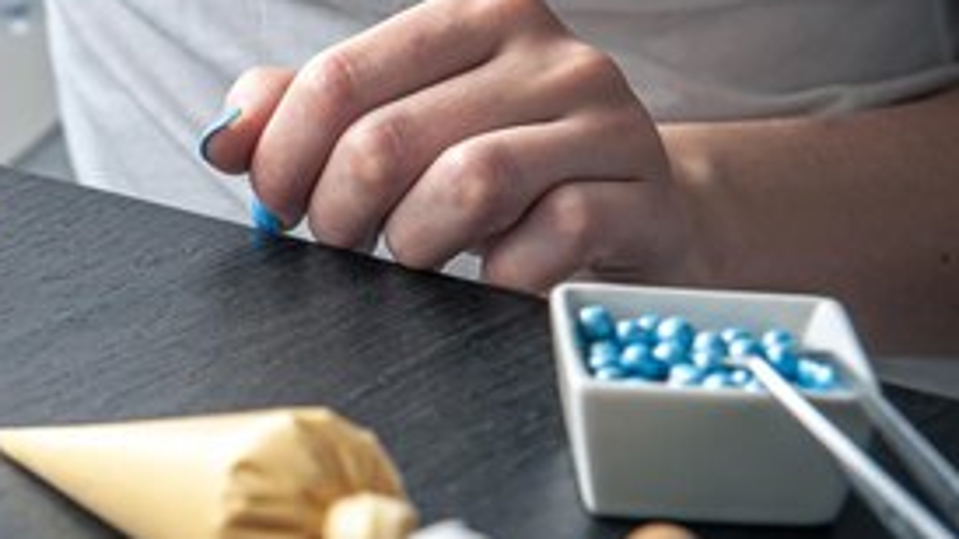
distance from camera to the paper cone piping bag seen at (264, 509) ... 30.2 in.
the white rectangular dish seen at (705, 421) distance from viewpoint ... 31.7 in.
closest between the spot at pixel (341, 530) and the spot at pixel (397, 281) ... The spot at pixel (341, 530).
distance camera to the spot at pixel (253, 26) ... 48.0 in.
